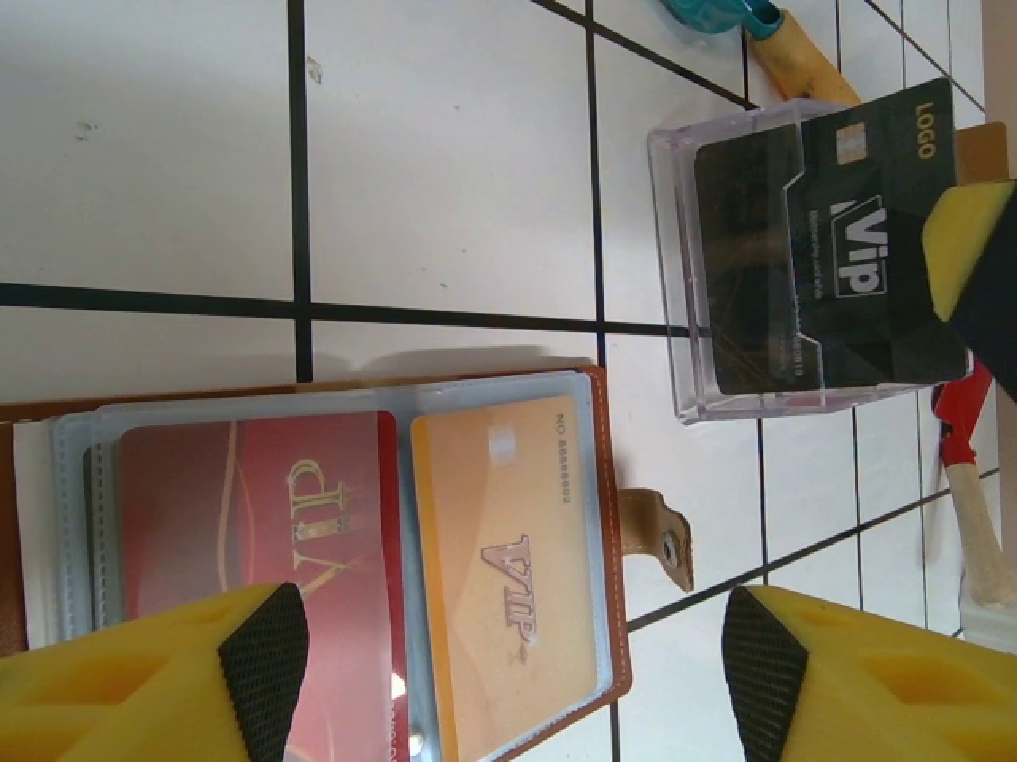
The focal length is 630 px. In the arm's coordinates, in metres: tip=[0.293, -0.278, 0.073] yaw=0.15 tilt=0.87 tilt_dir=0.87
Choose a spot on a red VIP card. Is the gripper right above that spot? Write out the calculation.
Red VIP card: at (231, 504)
Where the gripper would land: (350, 559)
Gap right in the picture: about -0.024 m
Gap up in the picture: about 0.013 m
Picture right, in the arm's axes = (cos(yaw), sin(yaw)) = (cos(0.15), sin(0.15)) = (0.989, 0.149)
Picture up, in the arm's axes = (-sin(yaw), cos(yaw)) = (-0.149, 0.989)
Move = gap right * picture right + gap up * picture up = -0.024 * (0.989, 0.149) + 0.013 * (-0.149, 0.989) = (-0.026, 0.009) m
New position = tip + move = (0.293, -0.278) + (-0.026, 0.009) = (0.267, -0.269) m
Length of the move = sqrt((-0.026)^2 + 0.009^2) = 0.028 m
Lined up (within 0.02 m)? 0.028 >= 0.02, so no
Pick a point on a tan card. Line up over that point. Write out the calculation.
Tan card: at (499, 477)
Where the gripper would land: (350, 559)
Gap right in the picture: about 0.041 m
Gap up in the picture: about 0.015 m
Picture right, in the arm's axes = (cos(yaw), sin(yaw)) = (cos(0.15), sin(0.15)) = (0.989, 0.149)
Picture up, in the arm's axes = (-sin(yaw), cos(yaw)) = (-0.149, 0.989)
Move = gap right * picture right + gap up * picture up = 0.041 * (0.989, 0.149) + 0.015 * (-0.149, 0.989) = (0.038, 0.021) m
New position = tip + move = (0.293, -0.278) + (0.038, 0.021) = (0.331, -0.257) m
Length of the move = sqrt(0.038^2 + 0.021^2) = 0.043 m
Already lined up (within 0.02 m)? 0.043 >= 0.02, so no
